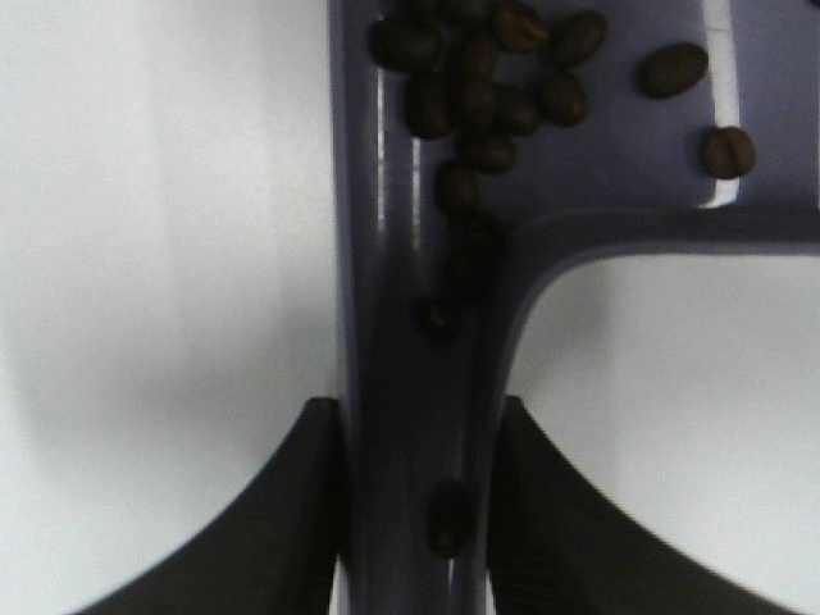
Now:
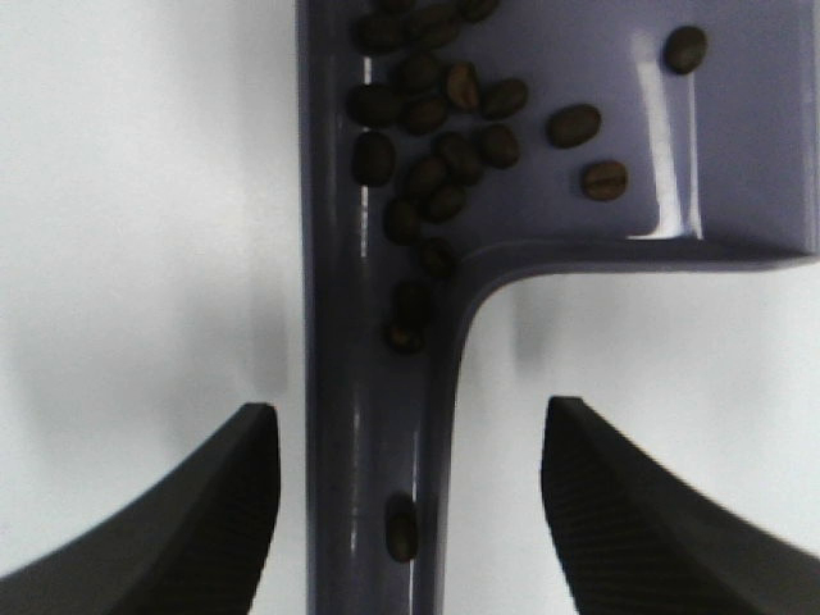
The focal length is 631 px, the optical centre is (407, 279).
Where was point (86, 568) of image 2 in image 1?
on the gripper
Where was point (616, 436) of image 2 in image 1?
on the gripper
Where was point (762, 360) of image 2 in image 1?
out of view
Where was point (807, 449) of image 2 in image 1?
out of view
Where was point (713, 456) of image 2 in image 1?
out of view
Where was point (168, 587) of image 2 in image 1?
on the gripper
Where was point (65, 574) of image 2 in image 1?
on the gripper
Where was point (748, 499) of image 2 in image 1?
out of view
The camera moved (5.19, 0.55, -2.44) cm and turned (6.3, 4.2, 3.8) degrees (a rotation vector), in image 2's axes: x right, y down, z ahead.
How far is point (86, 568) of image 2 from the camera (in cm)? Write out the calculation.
Same point in image 1: it moves with the camera, so can't triangulate
Depth by eye ≈ 6.8 cm
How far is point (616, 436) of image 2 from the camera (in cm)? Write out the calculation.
Same point in image 1: it moves with the camera, so can't triangulate
Depth by eye ≈ 10.0 cm
